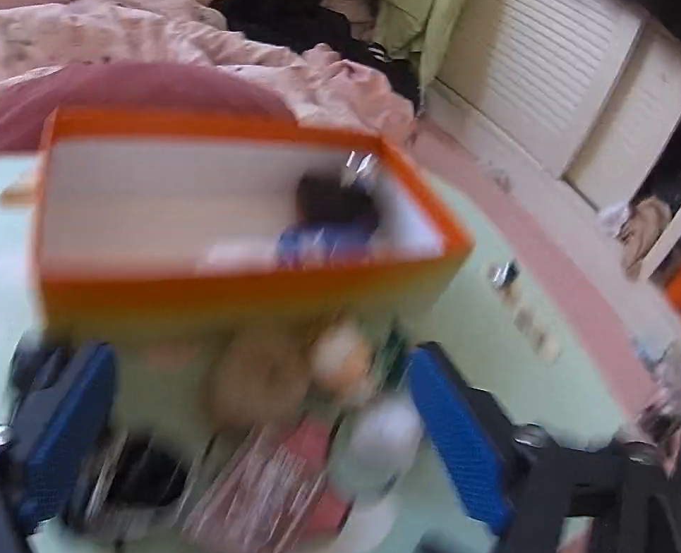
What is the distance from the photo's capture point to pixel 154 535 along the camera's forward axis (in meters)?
0.154

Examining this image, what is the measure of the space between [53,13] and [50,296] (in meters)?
0.647

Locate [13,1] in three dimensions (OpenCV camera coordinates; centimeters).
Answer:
(-88.0, -77.9, 76.9)

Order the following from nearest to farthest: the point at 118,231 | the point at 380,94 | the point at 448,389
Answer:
the point at 448,389 → the point at 118,231 → the point at 380,94

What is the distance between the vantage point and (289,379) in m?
0.205

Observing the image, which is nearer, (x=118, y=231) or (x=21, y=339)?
(x=21, y=339)

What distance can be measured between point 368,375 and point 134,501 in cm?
13.5

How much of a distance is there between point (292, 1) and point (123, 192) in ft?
3.316

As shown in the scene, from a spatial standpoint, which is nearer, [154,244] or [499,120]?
[154,244]

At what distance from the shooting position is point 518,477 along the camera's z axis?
7.3 centimetres

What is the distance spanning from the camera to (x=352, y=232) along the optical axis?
318 mm

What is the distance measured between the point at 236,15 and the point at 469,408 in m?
1.179

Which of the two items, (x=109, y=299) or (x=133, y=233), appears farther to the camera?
(x=133, y=233)

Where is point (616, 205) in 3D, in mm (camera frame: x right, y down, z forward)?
(671, -153, 878)

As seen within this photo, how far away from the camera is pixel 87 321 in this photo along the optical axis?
169 millimetres

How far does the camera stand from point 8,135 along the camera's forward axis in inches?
10.91

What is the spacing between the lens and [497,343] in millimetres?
335

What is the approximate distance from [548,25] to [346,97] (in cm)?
62.7

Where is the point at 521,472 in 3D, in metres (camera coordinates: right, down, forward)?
(0.037, 0.038, 0.073)

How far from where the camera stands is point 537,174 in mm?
1012

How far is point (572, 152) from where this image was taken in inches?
36.35

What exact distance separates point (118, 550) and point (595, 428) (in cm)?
36.2

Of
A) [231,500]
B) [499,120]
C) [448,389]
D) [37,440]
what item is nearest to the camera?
[37,440]
